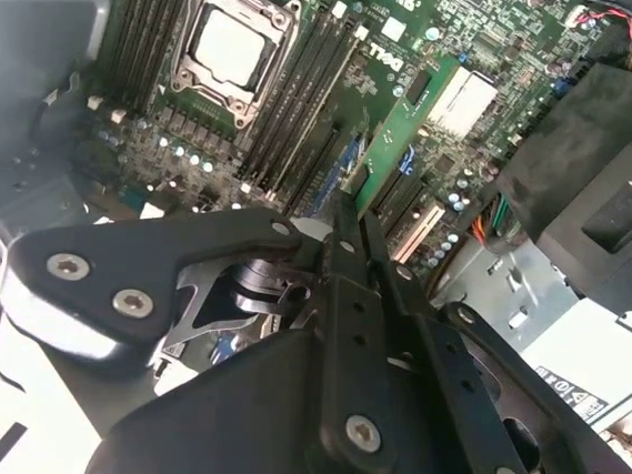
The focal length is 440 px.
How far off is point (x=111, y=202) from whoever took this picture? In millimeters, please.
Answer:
378 mm
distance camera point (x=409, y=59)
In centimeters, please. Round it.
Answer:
31 cm
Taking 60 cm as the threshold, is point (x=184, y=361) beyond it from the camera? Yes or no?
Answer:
no
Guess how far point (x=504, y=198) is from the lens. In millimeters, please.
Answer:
295 mm
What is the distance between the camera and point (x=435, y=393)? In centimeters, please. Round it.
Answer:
8 cm
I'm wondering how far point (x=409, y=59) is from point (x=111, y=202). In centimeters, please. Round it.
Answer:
27 cm
